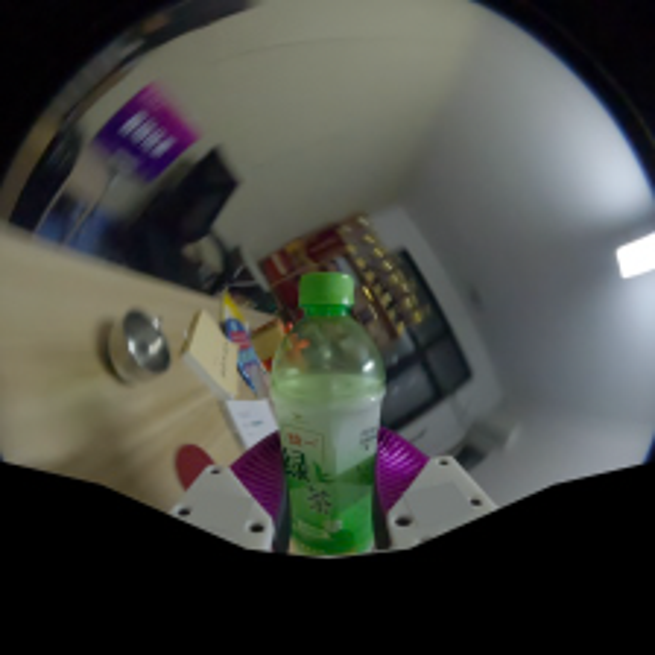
Depth order question: does the surface at [472, 305] come after the surface at [407, 168] going away from the camera?
=> yes
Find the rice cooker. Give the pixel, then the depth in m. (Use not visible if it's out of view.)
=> not visible
The surface at [314, 153] nearer to the lens than the small colourful packet? (Use not visible if it's out of view.)
=> no
Locate a small round metal cup with one point. (Use not visible if it's out of view.)
=> [138, 343]
